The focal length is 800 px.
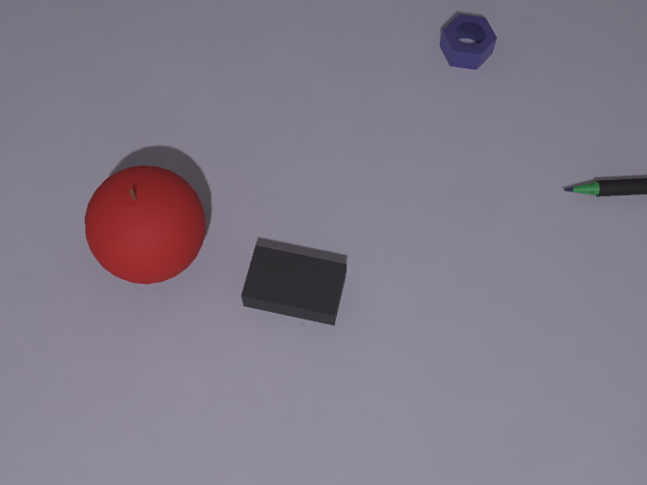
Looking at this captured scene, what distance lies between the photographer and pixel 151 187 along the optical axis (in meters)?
0.53

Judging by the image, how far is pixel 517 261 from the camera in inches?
23.34

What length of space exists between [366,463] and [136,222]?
0.22 meters

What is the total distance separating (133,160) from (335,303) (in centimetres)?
20.4

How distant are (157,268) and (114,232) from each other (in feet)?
0.12

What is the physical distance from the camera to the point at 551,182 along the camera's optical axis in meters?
0.62

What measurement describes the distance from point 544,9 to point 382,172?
0.22m

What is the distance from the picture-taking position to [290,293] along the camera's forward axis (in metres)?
0.56

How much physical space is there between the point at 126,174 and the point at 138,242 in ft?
0.17

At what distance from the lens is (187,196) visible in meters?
0.54

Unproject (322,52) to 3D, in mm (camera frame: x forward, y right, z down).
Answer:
(675, -1, -160)

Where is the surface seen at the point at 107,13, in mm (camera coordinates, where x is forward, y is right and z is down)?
(692, -187, -198)

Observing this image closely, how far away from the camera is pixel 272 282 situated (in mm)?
563

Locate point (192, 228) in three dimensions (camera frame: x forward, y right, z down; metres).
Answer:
(0.541, -0.089, -0.009)

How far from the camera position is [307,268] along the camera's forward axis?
56.8cm

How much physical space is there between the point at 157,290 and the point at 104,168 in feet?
0.37

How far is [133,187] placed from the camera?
532 mm

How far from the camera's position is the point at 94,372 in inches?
21.86
